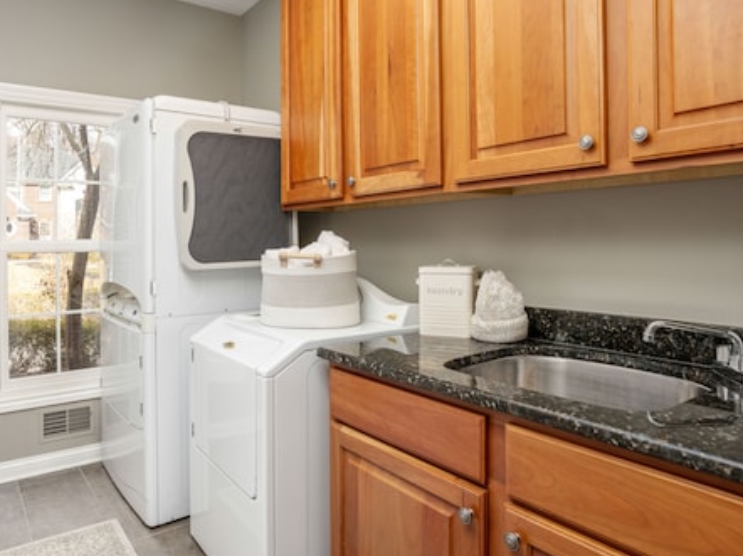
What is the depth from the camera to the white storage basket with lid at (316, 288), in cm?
198.2
